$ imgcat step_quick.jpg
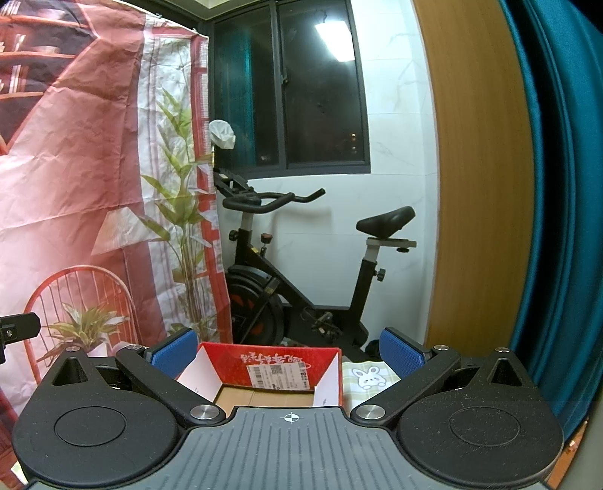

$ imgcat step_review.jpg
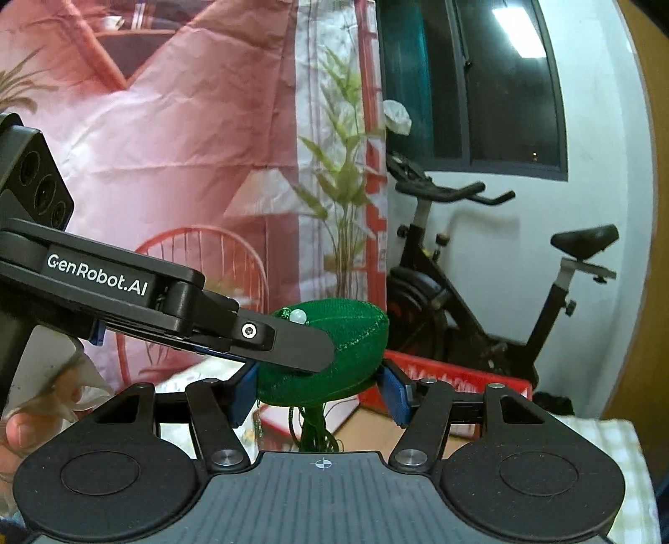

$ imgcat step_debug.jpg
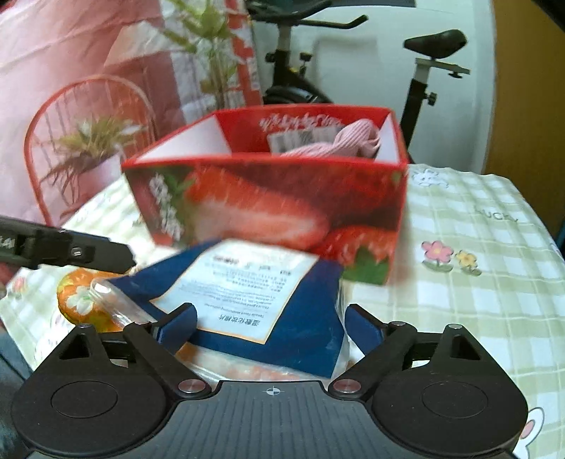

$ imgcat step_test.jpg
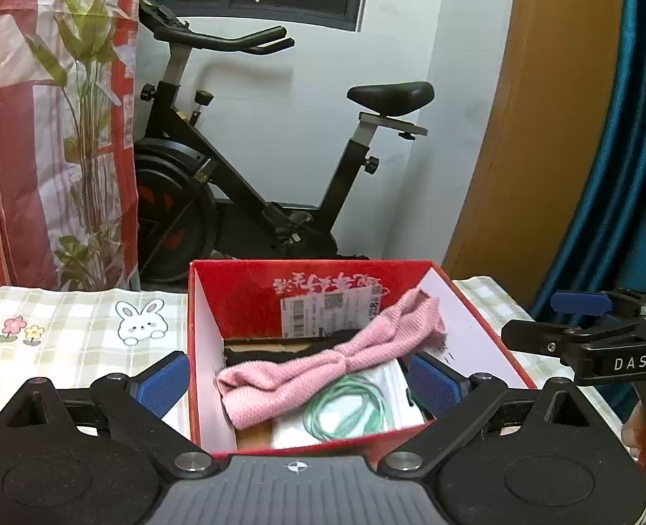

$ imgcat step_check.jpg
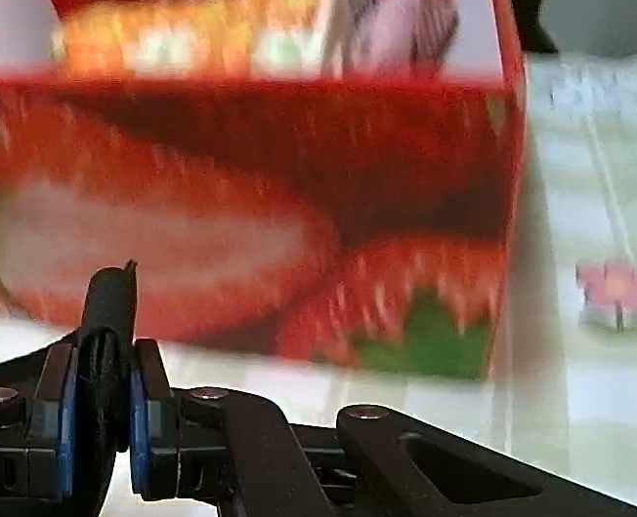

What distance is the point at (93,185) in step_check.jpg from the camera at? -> 26.3 cm
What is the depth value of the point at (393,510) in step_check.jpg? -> 7.6 cm
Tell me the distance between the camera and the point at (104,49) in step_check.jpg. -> 35.0 cm
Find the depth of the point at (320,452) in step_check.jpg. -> 9.1 cm
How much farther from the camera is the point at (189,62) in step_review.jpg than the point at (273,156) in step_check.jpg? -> 29.4 cm
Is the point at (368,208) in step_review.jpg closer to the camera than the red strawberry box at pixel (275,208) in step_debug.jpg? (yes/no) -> no
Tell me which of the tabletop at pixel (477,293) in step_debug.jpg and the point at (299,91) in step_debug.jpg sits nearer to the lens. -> the tabletop at pixel (477,293) in step_debug.jpg
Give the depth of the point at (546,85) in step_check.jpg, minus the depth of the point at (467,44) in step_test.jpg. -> -34.7 cm
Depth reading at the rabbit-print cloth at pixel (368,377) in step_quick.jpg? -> 63.7 cm
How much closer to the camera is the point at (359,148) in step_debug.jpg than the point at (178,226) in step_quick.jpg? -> 70.1 cm
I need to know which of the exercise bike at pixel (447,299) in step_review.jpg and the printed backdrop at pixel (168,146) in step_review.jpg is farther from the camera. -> the exercise bike
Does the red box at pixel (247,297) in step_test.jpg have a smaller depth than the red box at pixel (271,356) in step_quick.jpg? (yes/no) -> yes
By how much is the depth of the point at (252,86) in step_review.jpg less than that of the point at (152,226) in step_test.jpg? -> 40.5 cm
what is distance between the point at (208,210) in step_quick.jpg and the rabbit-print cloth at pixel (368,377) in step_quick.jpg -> 88.9 cm
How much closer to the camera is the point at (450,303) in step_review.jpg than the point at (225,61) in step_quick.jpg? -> 47.1 cm
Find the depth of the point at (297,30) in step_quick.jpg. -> 129.1 cm
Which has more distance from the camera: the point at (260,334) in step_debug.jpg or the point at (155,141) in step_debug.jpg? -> the point at (155,141) in step_debug.jpg
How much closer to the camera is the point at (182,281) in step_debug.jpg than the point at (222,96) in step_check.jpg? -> 6.3 cm
